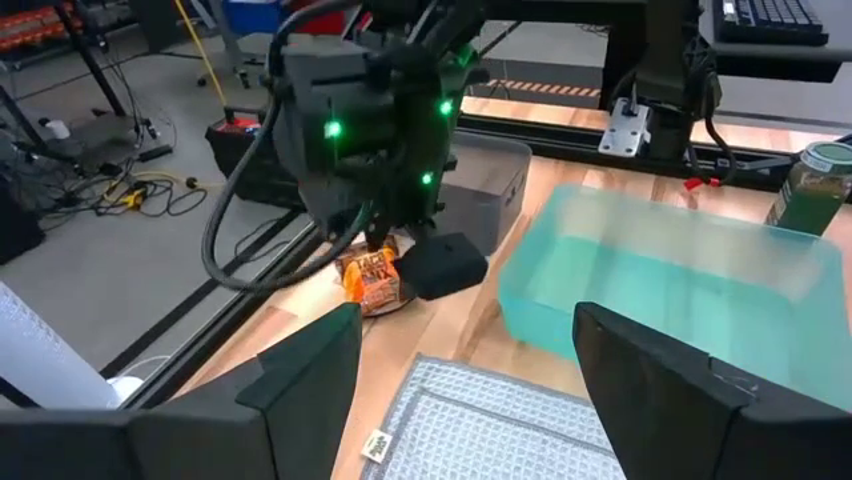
1. In the left-right direction, how far is the shiny orange-brown packet at 373,279 from the fingers? Tell me briefly.
Approximately 7.3 centimetres left.
2. How far does the shiny orange-brown packet at 373,279 lie from the point of view of this shot? Tell me briefly.
47.0 centimetres.
